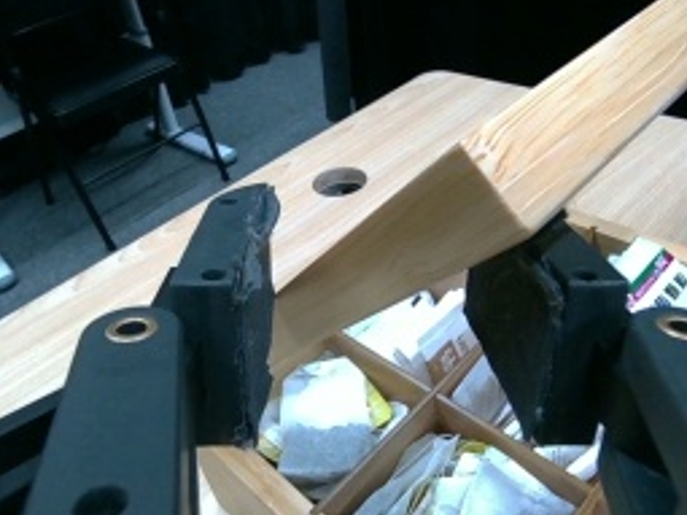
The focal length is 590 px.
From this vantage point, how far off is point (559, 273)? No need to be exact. Around 3 in.
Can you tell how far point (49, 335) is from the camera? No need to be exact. Around 16 in.
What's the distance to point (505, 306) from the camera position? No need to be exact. Around 4 in.
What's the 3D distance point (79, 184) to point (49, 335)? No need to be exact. Around 50 in.
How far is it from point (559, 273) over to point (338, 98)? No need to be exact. Around 49 in.
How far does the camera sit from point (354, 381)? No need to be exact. Around 10 in.
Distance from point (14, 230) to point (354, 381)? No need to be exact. Around 73 in.
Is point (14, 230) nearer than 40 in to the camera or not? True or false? False.
